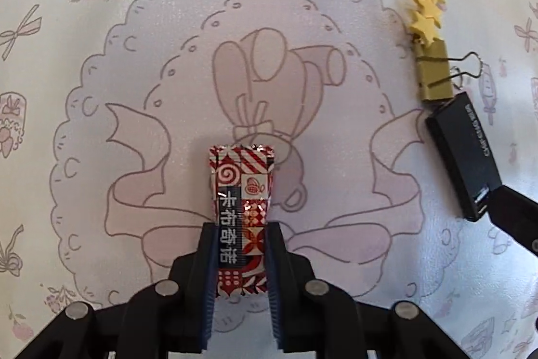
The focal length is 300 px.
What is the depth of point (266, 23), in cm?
13.5
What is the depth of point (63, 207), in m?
0.132
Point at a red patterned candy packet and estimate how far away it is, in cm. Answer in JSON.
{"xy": [242, 216], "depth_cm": 11.6}
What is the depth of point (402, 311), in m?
0.062
